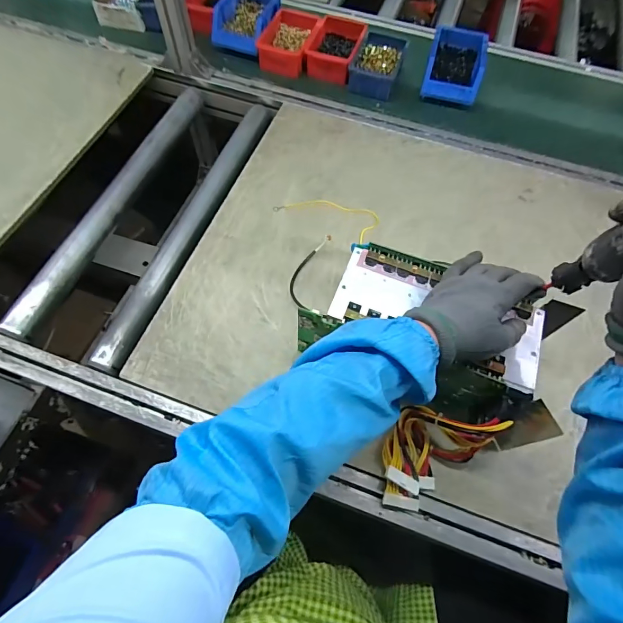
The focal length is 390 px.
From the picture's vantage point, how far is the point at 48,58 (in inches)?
31.26

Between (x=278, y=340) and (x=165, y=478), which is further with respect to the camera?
(x=278, y=340)

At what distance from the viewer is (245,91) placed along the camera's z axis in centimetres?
79.1

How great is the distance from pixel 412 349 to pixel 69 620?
0.273 metres

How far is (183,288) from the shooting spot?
57.1 centimetres

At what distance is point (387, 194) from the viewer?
660mm

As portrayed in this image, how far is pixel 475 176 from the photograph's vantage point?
2.282 feet

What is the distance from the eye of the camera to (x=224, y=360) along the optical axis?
52.7 centimetres

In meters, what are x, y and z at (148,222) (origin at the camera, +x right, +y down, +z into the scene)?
(-0.476, -0.260, 1.127)

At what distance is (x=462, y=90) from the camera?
0.752 metres

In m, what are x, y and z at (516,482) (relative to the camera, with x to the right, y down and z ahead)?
(0.250, 0.209, 0.473)

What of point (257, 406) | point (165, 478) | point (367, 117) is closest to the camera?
point (165, 478)

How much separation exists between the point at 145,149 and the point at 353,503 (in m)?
0.684

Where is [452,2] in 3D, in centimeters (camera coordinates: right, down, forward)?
(37.5, -82.3, 103.2)

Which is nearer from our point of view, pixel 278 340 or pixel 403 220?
pixel 278 340

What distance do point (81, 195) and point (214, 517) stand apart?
1.103 meters

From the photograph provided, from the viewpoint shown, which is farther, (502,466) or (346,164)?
(346,164)

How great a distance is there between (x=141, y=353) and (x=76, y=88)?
59.7 centimetres

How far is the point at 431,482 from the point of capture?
0.454m

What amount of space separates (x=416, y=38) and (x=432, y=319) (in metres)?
0.719

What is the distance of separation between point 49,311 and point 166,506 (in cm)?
49.8

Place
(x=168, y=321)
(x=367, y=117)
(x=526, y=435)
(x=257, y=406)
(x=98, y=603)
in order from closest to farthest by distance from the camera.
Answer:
(x=98, y=603)
(x=257, y=406)
(x=526, y=435)
(x=168, y=321)
(x=367, y=117)

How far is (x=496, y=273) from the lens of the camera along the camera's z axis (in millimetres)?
415
